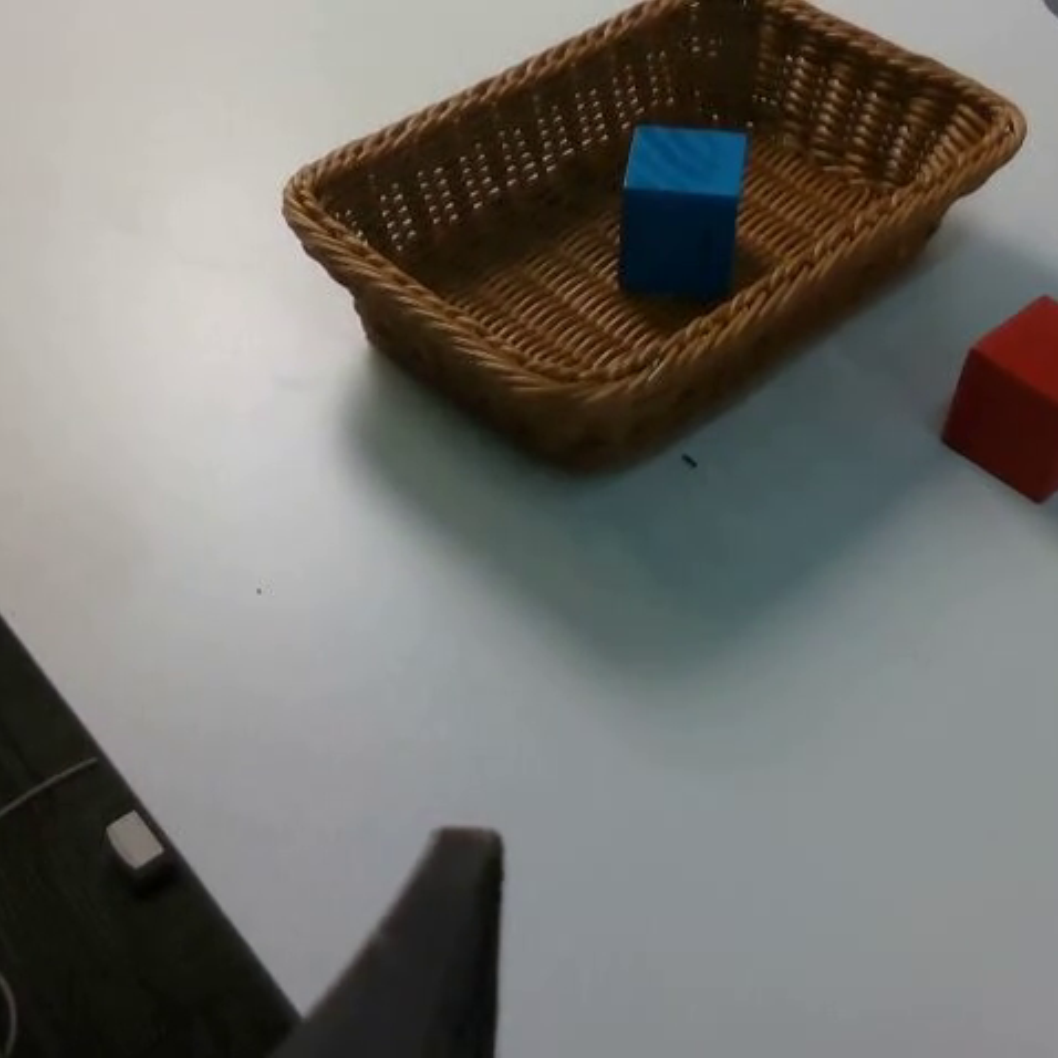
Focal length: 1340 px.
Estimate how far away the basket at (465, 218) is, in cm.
62.4
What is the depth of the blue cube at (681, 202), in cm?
57.3
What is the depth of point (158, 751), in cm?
45.9
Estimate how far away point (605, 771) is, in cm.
45.5
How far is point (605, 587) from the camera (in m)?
0.510
